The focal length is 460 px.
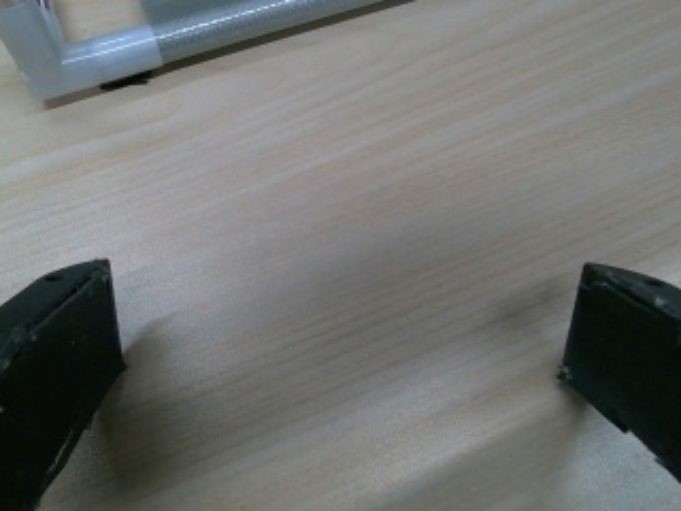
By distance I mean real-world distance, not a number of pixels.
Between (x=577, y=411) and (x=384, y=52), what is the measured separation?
109 millimetres

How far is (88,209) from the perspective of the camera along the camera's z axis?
0.357 feet

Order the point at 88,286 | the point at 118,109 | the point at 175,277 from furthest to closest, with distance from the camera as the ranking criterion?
1. the point at 118,109
2. the point at 175,277
3. the point at 88,286

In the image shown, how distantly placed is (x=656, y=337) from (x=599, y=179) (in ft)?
0.222

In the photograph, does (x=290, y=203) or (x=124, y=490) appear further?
(x=290, y=203)

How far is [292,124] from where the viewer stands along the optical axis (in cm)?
12.6

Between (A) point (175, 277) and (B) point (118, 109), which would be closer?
(A) point (175, 277)

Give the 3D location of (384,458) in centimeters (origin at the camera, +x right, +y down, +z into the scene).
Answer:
(0.8, 4.0, 9.1)

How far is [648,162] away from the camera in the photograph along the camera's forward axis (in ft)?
0.429

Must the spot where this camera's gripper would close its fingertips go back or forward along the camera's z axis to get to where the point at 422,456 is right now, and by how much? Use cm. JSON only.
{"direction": "back", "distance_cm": 2.1}

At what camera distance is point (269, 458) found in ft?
0.292

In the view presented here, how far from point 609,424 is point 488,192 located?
0.058 metres

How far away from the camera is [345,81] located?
5.31 inches

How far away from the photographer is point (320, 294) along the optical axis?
0.105m

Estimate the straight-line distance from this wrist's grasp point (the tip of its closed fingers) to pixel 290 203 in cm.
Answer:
2.3

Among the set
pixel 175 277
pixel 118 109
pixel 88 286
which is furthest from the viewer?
pixel 118 109

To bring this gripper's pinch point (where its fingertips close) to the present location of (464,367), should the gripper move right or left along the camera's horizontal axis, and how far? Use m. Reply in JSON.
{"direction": "right", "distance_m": 0.026}

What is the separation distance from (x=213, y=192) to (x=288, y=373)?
4.9 centimetres

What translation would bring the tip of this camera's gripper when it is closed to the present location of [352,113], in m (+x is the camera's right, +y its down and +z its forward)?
(0.003, -0.046, 0.017)

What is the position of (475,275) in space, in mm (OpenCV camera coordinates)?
(31, 5, 111)

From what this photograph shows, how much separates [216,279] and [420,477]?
5.9 cm

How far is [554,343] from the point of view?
105 mm

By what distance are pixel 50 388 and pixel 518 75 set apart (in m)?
0.143

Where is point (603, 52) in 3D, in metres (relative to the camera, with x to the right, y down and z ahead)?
(0.081, -0.063, 0.149)

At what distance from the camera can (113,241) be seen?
4.16 inches

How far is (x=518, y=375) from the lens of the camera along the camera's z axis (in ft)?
0.333

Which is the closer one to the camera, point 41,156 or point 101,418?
point 101,418
